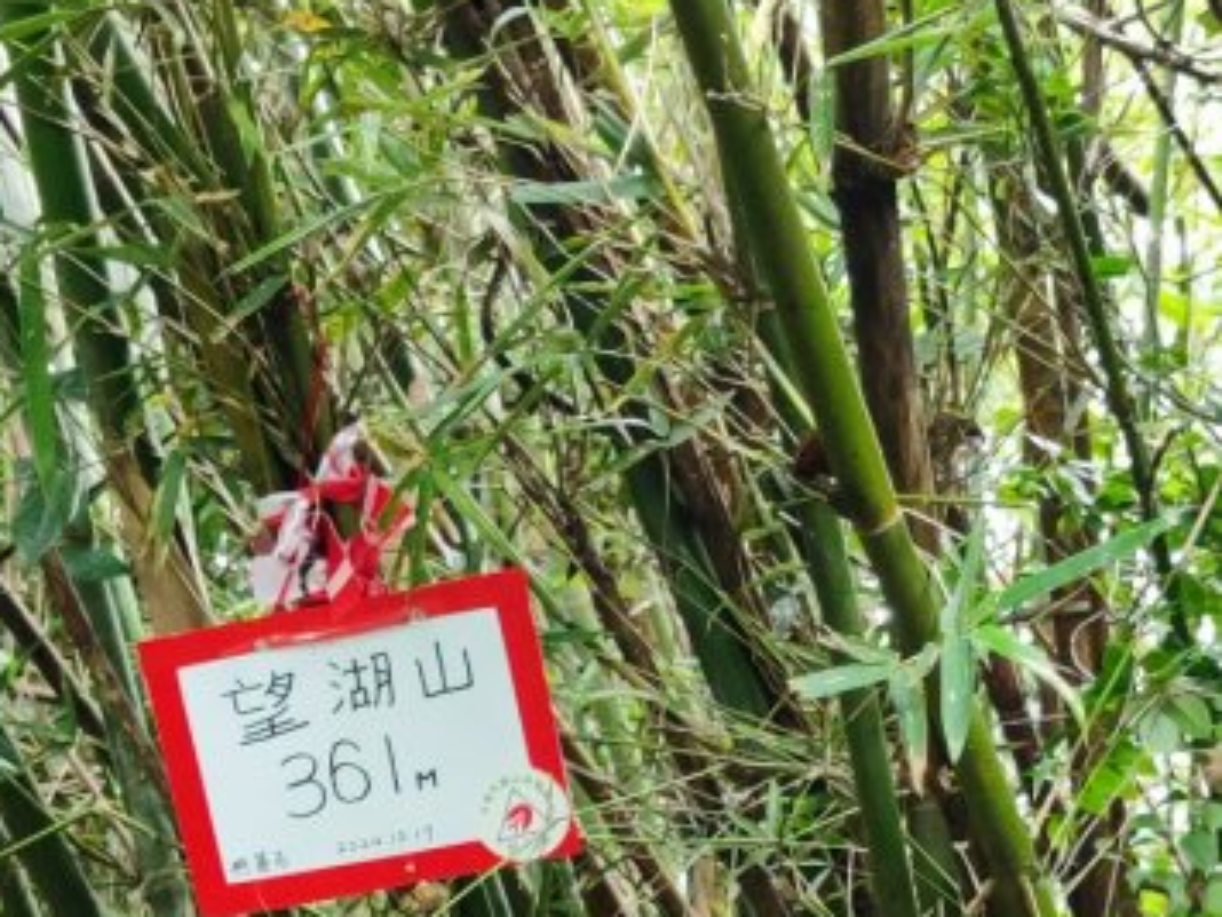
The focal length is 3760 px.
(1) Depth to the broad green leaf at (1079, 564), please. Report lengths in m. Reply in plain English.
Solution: 2.13 m or so.
